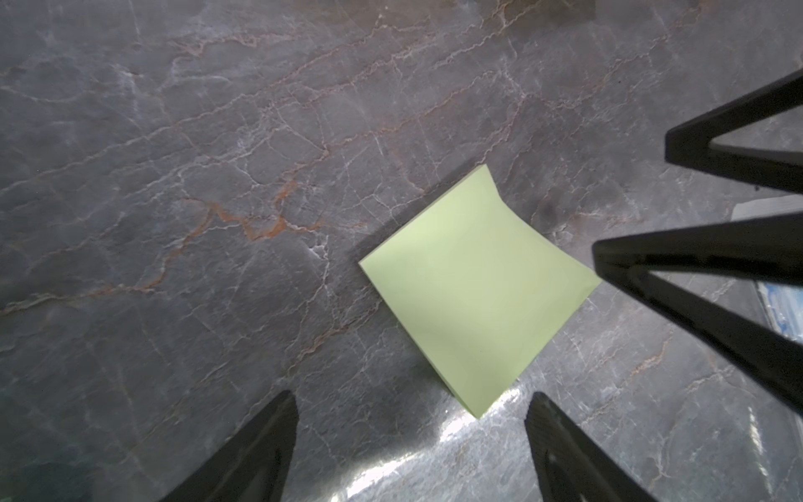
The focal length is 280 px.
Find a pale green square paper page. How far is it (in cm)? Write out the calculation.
Location: (478, 285)
Edge pixels: (416, 343), (531, 228)
Apparent size = sqrt((531 - 416)^2 + (343 - 228)^2) = 163 px
Real size: about 7.9 cm
Depth = focal length * real size / apparent size = 280 * 7.9 / 163 = 13.6 cm
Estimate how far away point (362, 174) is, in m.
0.132
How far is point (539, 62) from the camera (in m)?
0.168
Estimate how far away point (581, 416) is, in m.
0.143
